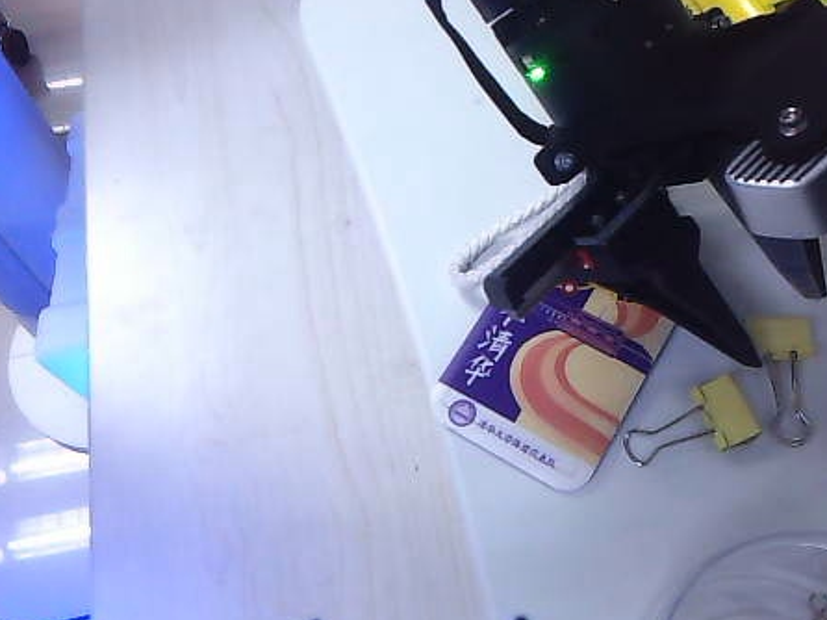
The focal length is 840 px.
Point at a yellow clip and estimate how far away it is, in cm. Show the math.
Position in the image: (720, 398)
Endpoints: (710, 381), (741, 443)
Apparent span = √((741 - 710)² + (443 - 381)²) = 69 px
True span ≈ 2.5 cm
Distance = focal length · true span / apparent span = 840 · 2.5 / 69 = 30.4 cm
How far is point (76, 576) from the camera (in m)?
0.997
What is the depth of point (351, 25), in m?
0.419
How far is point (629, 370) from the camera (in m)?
0.328
